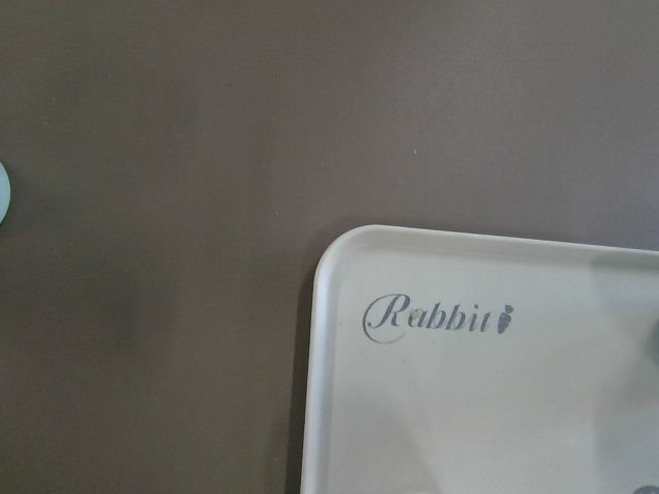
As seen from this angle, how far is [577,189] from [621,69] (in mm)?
92

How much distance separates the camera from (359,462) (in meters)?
0.254

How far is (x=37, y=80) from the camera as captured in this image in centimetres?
26.4

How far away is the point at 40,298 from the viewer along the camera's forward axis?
0.247m

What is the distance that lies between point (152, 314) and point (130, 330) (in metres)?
0.013

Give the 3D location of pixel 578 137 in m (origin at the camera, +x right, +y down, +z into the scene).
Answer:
(0.157, -0.069, 0.304)

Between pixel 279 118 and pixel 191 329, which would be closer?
pixel 191 329

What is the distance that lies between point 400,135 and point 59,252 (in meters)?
0.199

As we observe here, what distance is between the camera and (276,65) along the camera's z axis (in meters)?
0.284

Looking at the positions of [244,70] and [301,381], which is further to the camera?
[244,70]

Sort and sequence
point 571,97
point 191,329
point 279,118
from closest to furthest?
point 191,329 → point 279,118 → point 571,97

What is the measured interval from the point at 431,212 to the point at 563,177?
8.9cm

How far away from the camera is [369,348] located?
26.4 cm

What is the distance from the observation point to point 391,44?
296mm

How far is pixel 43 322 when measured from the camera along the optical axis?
24.5cm

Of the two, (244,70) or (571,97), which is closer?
(244,70)

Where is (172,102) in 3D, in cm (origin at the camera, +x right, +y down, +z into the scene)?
(-8.8, -8.1, 27.2)

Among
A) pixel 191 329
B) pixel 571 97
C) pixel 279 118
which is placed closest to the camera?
pixel 191 329

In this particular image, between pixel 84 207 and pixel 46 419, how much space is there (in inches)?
4.30

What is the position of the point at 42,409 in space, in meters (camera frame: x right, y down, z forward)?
(-0.143, 0.081, 0.239)

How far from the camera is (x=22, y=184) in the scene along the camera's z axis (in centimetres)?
25.4

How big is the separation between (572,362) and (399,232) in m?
0.127

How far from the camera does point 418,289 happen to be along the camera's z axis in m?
0.273
